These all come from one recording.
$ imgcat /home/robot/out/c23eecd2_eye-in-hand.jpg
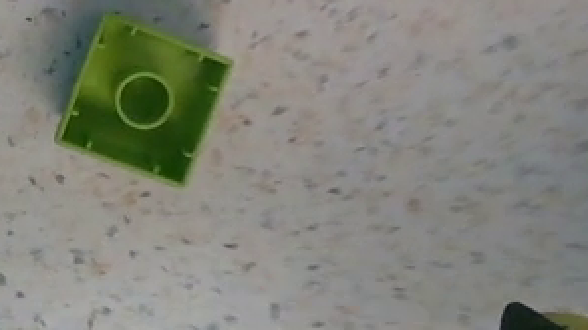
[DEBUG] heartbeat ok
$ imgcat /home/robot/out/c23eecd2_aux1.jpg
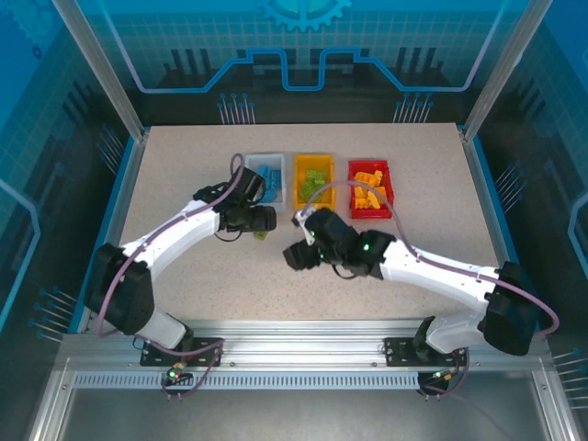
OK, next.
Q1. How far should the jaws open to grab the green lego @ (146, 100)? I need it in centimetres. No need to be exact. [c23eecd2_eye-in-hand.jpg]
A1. 3

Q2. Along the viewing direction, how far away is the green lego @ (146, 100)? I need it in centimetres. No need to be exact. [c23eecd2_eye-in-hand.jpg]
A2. 18

